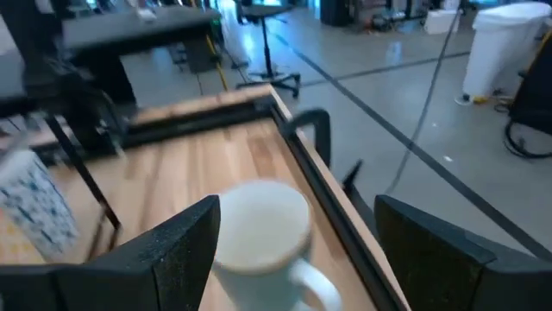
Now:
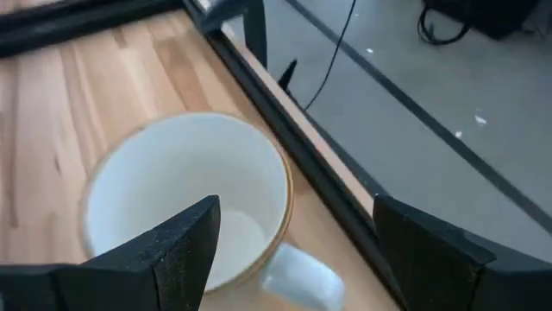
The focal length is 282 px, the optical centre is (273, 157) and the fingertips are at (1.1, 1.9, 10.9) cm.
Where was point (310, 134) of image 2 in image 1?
[350, 213]
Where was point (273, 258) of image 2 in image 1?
[292, 264]
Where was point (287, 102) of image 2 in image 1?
[336, 187]
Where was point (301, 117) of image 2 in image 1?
[345, 199]
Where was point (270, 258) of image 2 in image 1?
[290, 264]
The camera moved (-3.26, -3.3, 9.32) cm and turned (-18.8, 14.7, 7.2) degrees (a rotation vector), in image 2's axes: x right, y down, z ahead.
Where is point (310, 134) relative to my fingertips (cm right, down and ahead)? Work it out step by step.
Match in image 1: (350, 213)
Lens distortion: small
Corrected for the turn = (350, 213) rotated by (18.8, -14.7, -7.2) degrees = (275, 114)
Disparity in x = 275 − 310 = -35 px
Pixels from centre = 275 − 273 = 2 px
Depth = (focal length × move right − pixels from centre × move ahead) ÷ disparity = (282 × (-3.26) − 2 × 9.32) ÷ (-35) = (-919.32 − 18.64) ÷ (-35) = -937.96 ÷ (-35) = 26.8 cm
Right of the camera = (x − centre x) × depth ÷ focal length = (310 − 273) × 26.8 ÷ 282 = 3.5 cm
Down from the camera = (y − centre y) × depth ÷ focal length = (134 − 157) × 26.8 ÷ 282 = -2.2 cm
Offset = (right, down, depth) − fingertips = (3.5, -2.2, 26.8) − (1.1, 1.9, 10.9) = (2.4, -4.1, 15.9) cm
If I closed now, would that point be between the fingertips? no
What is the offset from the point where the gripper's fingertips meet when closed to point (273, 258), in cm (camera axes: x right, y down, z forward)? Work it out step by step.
Match in image 1: (292, 264)
Lens distortion: small
Corrected for the turn = (292, 264) rotated by (18.8, -14.7, -7.2) degrees = (227, 169)
Disparity in y = 169 − 258 = -89 px
Pixels from centre = 169 − 157 = 12 px
Depth = (focal length × move down − pixels from centre × move ahead) ÷ disparity = (282 × (-3.3) − 12 × 9.32) ÷ (-89) = (-930.6 − 111.84) ÷ (-89) = -1042.44 ÷ (-89) = 11.7 cm
Right of the camera = (x − centre x) × depth ÷ focal length = (273 − 273) × 11.7 ÷ 282 = 0.0 cm
Down from the camera = (y − centre y) × depth ÷ focal length = (258 − 157) × 11.7 ÷ 282 = 4.2 cm
Offset = (right, down, depth) − fingertips = (0.0, 4.2, 11.7) − (1.1, 1.9, 10.9) = (-1.1, 2.3, 0.8) cm
If I closed now, would that point be between the fingertips? no
